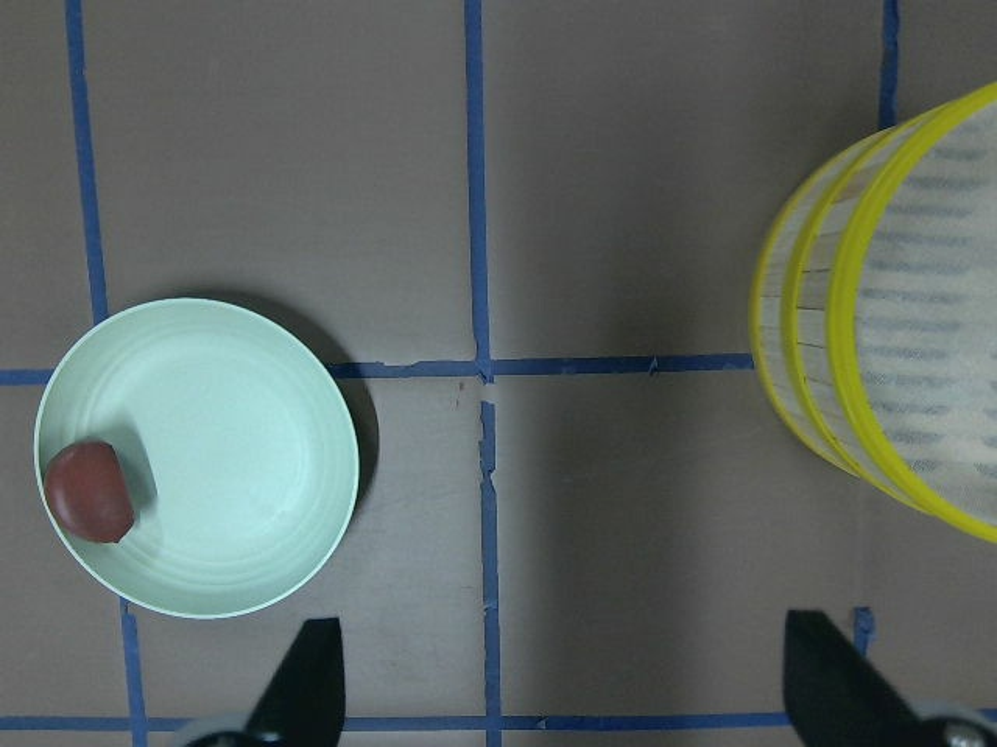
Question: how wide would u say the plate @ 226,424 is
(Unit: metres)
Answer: 0.198 m

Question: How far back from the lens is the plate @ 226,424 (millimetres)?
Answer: 461 mm

